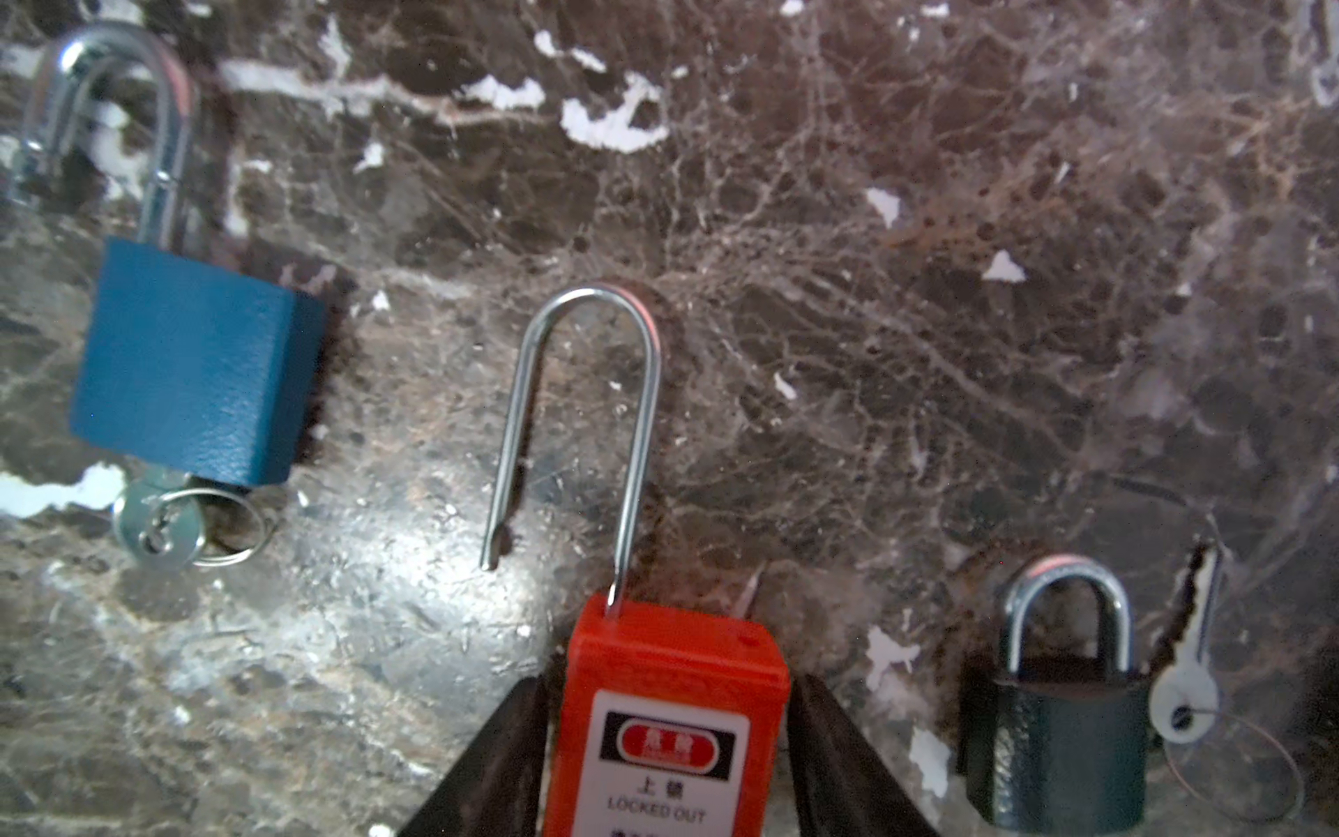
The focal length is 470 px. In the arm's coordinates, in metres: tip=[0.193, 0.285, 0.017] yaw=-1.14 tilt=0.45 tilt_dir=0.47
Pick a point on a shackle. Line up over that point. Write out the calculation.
Shackle: pixel (636, 465)
Where the gripper would land: (658, 702)
Error right in the picture ≈ -0.004 m
Error up in the picture ≈ 0.045 m
Picture right, in the arm's axes = (cos(yaw), sin(yaw)) = (cos(-1.14), sin(-1.14)) = (0.418, -0.909)
Picture up, in the arm's axes = (-sin(yaw), cos(yaw)) = (0.909, 0.418)
Move = error right · picture right + error up · picture up = -0.004 · (0.418, -0.909) + 0.045 · (0.909, 0.418) = (0.039, 0.022) m
New position = tip + move = (0.193, 0.285) + (0.039, 0.022) = (0.232, 0.307) m
Length of the move = √(0.039² + 0.022²) = 0.045 m
Lined up before moving (within 0.02 m)? 0.045 ≥ 0.02, so no
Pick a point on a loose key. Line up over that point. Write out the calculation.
Loose key: pixel (1187, 688)
Where the gripper would land: (658, 702)
Error right in the picture ≈ 0.116 m
Error up in the picture ≈ -0.002 m
Picture right, in the arm's axes = (cos(yaw), sin(yaw)) = (cos(-1.14), sin(-1.14)) = (0.418, -0.909)
Picture up, in the arm's axes = (-sin(yaw), cos(yaw)) = (0.909, 0.418)
Move = error right · picture right + error up · picture up = 0.116 · (0.418, -0.909) + (-0.002) · (0.909, 0.418) = (0.047, -0.106) m
New position = tip + move = (0.193, 0.285) + (0.047, -0.106) = (0.240, 0.179) m
Length of the move = √(0.047² + (-0.106)²) = 0.116 m
Lined up before moving (within 0.02 m)? 0.116 ≥ 0.02, so no
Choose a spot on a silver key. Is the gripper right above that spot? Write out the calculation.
Silver key: pixel (158, 531)
Where the gripper would land: (658, 702)
Error right in the picture ≈ -0.095 m
Error up in the picture ≈ 0.034 m
Picture right, in the arm's axes = (cos(yaw), sin(yaw)) = (cos(-1.14), sin(-1.14)) = (0.418, -0.909)
Picture up, in the arm's axes = (-sin(yaw), cos(yaw)) = (0.909, 0.418)
Move = error right · picture right + error up · picture up = -0.095 · (0.418, -0.909) + 0.034 · (0.909, 0.418) = (-0.009, 0.101) m
New position = tip + move = (0.193, 0.285) + (-0.009, 0.101) = (0.184, 0.386) m
Length of the move = √((-0.009)² + 0.101²) = 0.101 m
Lined up (within 0.02 m)? 0.101 ≥ 0.02, so no
